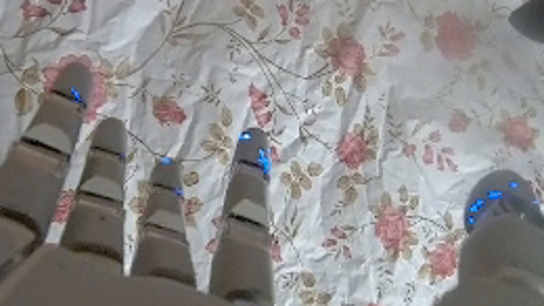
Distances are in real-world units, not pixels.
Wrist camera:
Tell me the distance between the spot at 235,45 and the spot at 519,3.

Looks like 58.9 cm.

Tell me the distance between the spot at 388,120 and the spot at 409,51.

Looks like 11.0 cm.

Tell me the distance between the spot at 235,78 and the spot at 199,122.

Looks like 7.5 cm.

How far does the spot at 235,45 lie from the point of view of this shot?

That's 64.1 cm.

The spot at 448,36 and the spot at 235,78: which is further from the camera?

The spot at 448,36 is deeper.

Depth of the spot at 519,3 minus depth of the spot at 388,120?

Depth difference is 21.3 cm.

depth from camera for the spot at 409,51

The camera is 73.9 cm from the spot at 409,51.

